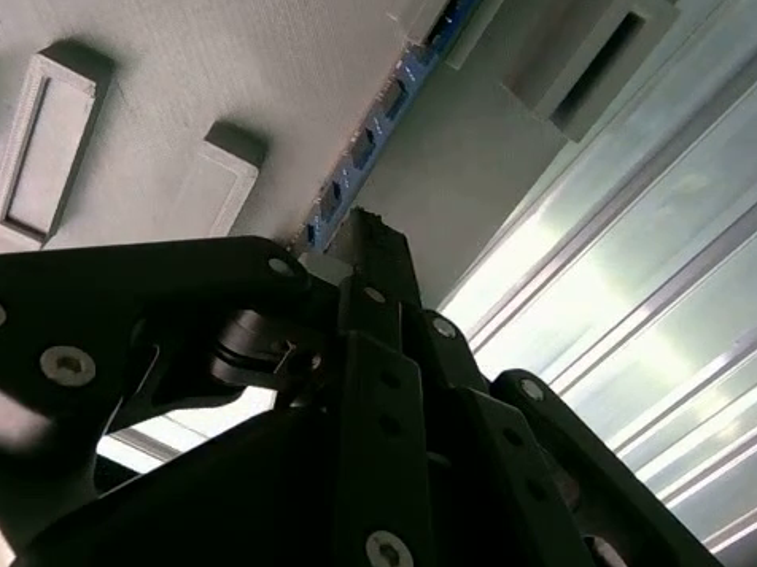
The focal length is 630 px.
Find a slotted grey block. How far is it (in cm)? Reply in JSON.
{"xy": [67, 78], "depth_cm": 16.2}
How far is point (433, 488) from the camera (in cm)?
9.1
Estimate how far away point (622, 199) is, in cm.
19.3
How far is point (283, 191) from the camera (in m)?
0.189
